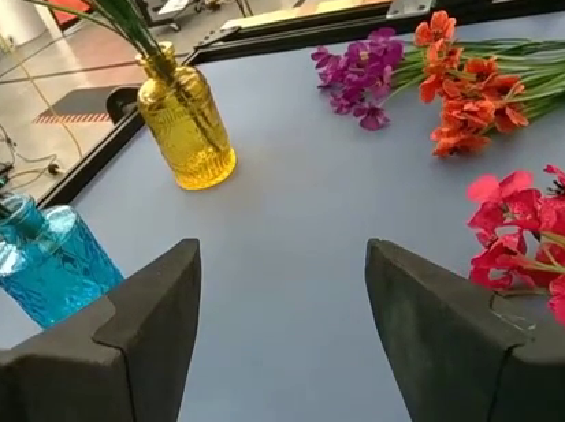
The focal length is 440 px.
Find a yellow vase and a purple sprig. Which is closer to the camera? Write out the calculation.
Yellow vase: pixel (175, 100), depth ≈ 36.9 cm
Purple sprig: pixel (355, 73), depth ≈ 44.1 cm
Depths: 36.9 < 44.1
Answer: yellow vase
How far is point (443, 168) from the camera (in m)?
0.327
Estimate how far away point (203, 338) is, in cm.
27.9
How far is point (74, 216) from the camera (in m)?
0.285
